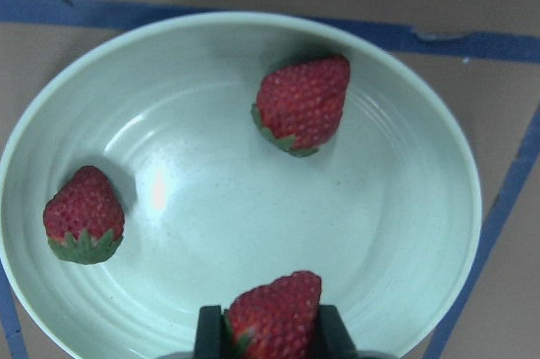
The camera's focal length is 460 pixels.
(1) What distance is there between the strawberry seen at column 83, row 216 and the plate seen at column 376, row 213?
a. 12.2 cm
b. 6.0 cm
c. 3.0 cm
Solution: a.
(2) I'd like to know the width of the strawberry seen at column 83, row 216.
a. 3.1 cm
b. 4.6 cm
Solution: a.
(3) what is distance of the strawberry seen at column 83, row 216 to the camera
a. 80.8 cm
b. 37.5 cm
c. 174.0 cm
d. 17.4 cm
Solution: d.
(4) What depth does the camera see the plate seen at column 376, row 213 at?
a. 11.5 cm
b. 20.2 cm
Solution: b.
